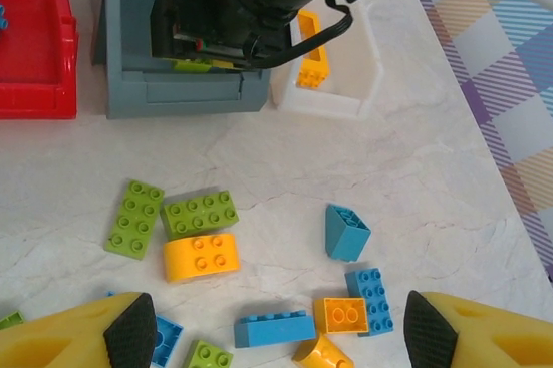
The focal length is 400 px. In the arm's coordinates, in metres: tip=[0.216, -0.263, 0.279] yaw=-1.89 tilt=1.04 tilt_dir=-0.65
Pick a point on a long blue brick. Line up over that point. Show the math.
Long blue brick: at (364, 283)
Where the gripper would land: (113, 360)
Offset right in the image ≈ 0.227 m
Offset up in the image ≈ 0.073 m
Image right, in the arm's axes = (cos(yaw), sin(yaw)) = (cos(-1.89), sin(-1.89)) = (-0.314, -0.949)
Image up, in the arm's axes = (-sin(yaw), cos(yaw)) = (0.949, -0.314)
Move = offset right × image right + offset up × image up = 0.227 × (-0.314, -0.949) + 0.073 × (0.949, -0.314) = (-0.002, -0.238) m
New position = tip + move = (0.216, -0.263) + (-0.002, -0.238) = (0.214, -0.501) m
Distance to move = √((-0.002)² + (-0.238)²) = 0.238 m
Lined up before moving (within 0.02 m)? 0.238 ≥ 0.02, so no
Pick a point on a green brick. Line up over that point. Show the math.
Green brick: at (204, 214)
Where the gripper would land: (113, 360)
Offset right in the image ≈ 0.052 m
Offset up in the image ≈ 0.118 m
Image right, in the arm's axes = (cos(yaw), sin(yaw)) = (cos(-1.89), sin(-1.89)) = (-0.314, -0.949)
Image up, in the arm's axes = (-sin(yaw), cos(yaw)) = (0.949, -0.314)
Move = offset right × image right + offset up × image up = 0.052 × (-0.314, -0.949) + 0.118 × (0.949, -0.314) = (0.096, -0.086) m
New position = tip + move = (0.216, -0.263) + (0.096, -0.086) = (0.312, -0.349) m
Distance to move = √(0.096² + (-0.086)²) = 0.129 m
Lined up before moving (within 0.02 m)? 0.129 ≥ 0.02, so no
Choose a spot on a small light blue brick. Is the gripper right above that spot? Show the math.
Small light blue brick: at (346, 231)
Where the gripper would land: (113, 360)
Offset right in the image ≈ 0.197 m
Offset up in the image ≈ 0.119 m
Image right, in the arm's axes = (cos(yaw), sin(yaw)) = (cos(-1.89), sin(-1.89)) = (-0.314, -0.949)
Image up, in the arm's axes = (-sin(yaw), cos(yaw)) = (0.949, -0.314)
Move = offset right × image right + offset up × image up = 0.197 × (-0.314, -0.949) + 0.119 × (0.949, -0.314) = (0.051, -0.224) m
New position = tip + move = (0.216, -0.263) + (0.051, -0.224) = (0.267, -0.487) m
Distance to move = √(0.051² + (-0.224)²) = 0.230 m
Lined up (within 0.02 m)? 0.230 ≥ 0.02, so no
